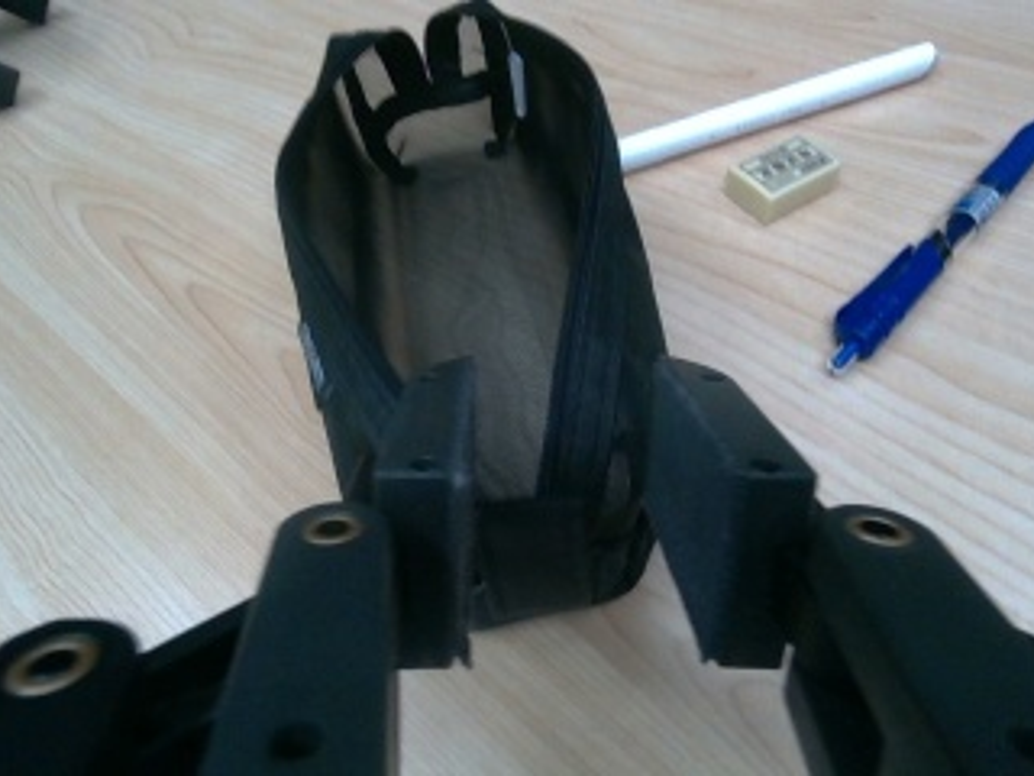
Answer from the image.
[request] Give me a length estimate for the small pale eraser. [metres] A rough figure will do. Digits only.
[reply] 0.04
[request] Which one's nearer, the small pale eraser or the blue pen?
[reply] blue pen
